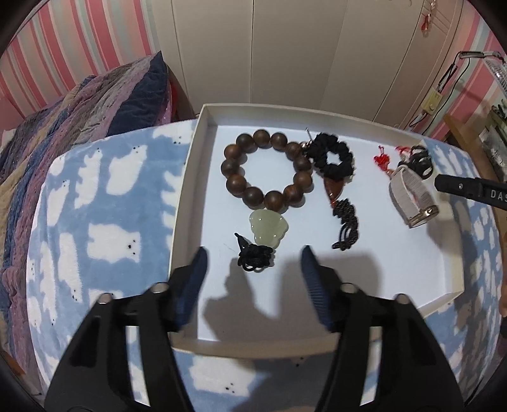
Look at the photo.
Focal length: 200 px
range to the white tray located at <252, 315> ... 14.6 centimeters
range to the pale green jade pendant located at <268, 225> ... 16.7 centimeters
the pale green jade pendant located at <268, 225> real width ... 3.2 centimeters
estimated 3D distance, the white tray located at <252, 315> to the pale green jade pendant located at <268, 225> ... 8.0 centimeters
